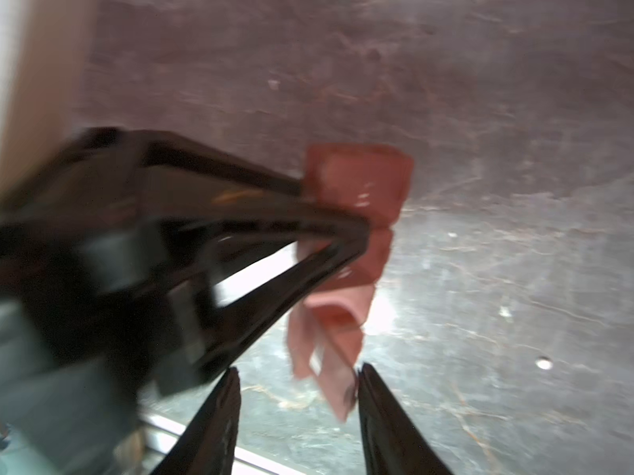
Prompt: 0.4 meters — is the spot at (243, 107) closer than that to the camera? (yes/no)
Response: yes

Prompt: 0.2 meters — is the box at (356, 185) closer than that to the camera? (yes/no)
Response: yes

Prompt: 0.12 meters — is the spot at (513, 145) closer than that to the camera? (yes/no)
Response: no

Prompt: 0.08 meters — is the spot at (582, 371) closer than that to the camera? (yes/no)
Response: no

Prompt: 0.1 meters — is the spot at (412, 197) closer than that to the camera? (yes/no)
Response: no

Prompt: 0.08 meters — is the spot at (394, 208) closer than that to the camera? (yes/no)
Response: no

